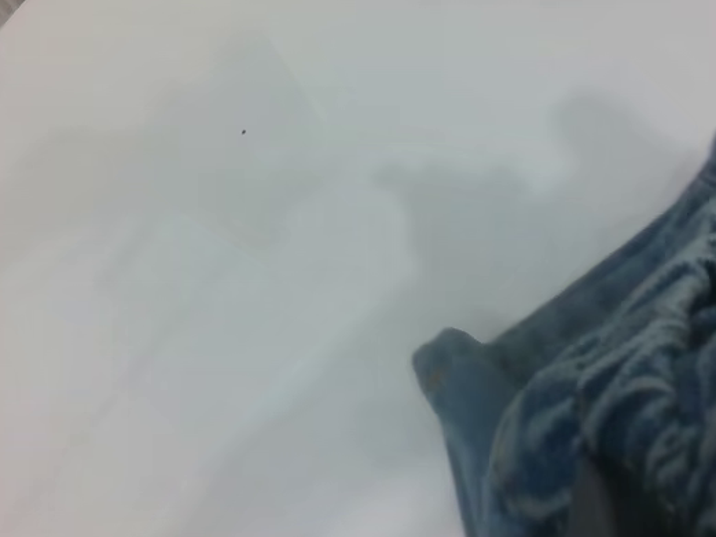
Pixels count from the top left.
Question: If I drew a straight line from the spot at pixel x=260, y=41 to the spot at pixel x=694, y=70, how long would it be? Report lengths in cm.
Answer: 29.2 cm

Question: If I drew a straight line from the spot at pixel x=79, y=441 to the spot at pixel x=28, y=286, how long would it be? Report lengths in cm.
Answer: 14.2 cm

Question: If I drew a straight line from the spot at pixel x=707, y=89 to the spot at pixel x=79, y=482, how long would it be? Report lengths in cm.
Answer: 36.0 cm

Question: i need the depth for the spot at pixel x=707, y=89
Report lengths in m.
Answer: 0.383 m

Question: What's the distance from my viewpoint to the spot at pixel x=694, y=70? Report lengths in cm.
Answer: 39.2 cm

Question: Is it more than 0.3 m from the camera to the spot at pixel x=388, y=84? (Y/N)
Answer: Y

